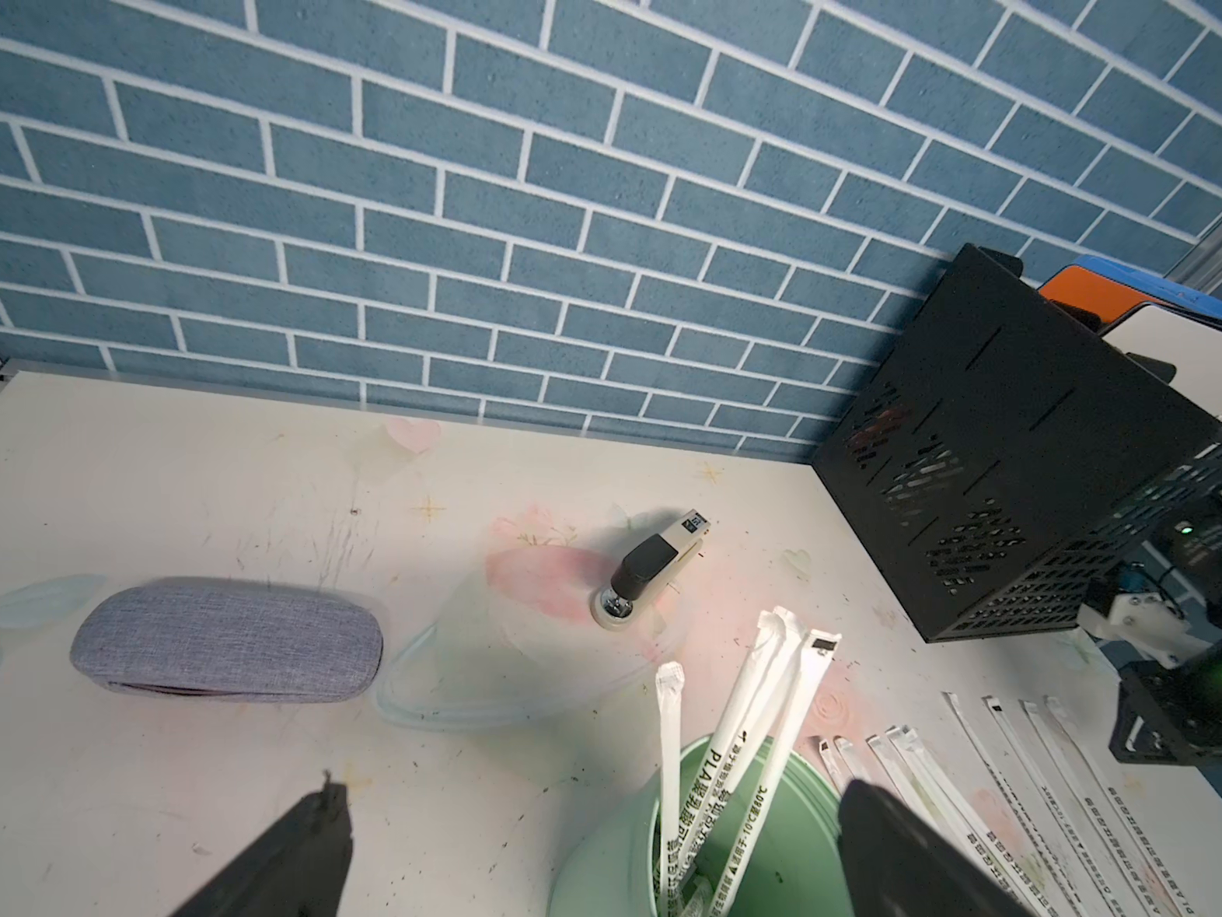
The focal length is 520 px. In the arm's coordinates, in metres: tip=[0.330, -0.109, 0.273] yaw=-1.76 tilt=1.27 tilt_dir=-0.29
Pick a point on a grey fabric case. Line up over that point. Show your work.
Grey fabric case: at (226, 638)
Going straight down, the gripper lands: below the picture
Gap right in the picture ≈ -0.154 m
Gap up in the picture ≈ 0.133 m
Picture right, in the arm's axes = (cos(yaw), sin(yaw)) = (cos(-1.76), sin(-1.76)) = (-0.188, -0.982)
Picture up, in the arm's axes = (-sin(yaw), cos(yaw)) = (0.982, -0.188)
Move = gap right × picture right + gap up × picture up = -0.154 × (-0.188, -0.982) + 0.133 × (0.982, -0.188) = (0.160, 0.126) m
Goal = tip + move = (0.330, -0.109) + (0.160, 0.126) = (0.490, 0.017) m
Length of the move = √(0.160² + 0.126²) = 0.204 m
Lined up before moving (within 0.02 m)? 0.204 ≥ 0.02, so no
